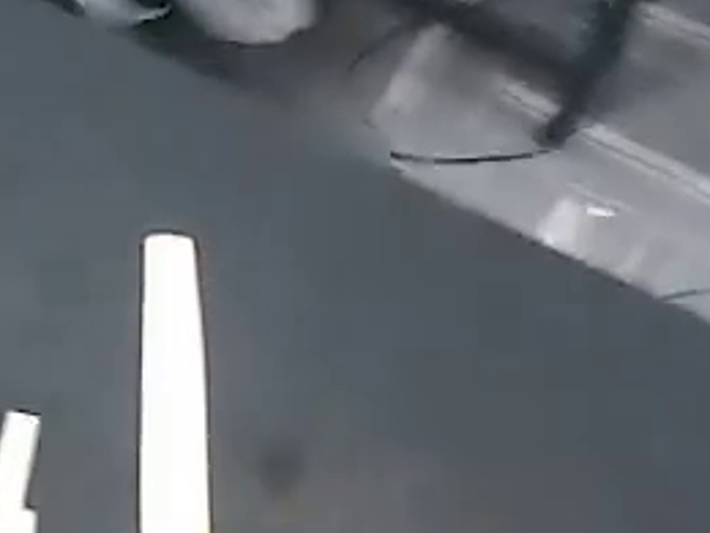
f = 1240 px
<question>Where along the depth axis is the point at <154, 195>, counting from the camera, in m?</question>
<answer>The depth is 0.417 meters.</answer>
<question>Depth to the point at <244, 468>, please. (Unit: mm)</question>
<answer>Depth: 379 millimeters.</answer>
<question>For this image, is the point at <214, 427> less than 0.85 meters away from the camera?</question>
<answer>yes</answer>
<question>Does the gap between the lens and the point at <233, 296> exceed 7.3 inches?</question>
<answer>yes</answer>
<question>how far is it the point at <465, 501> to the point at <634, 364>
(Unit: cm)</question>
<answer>Approximately 8.4 centimeters.</answer>
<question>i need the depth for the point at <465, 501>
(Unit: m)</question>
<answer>Close to 0.394 meters.</answer>
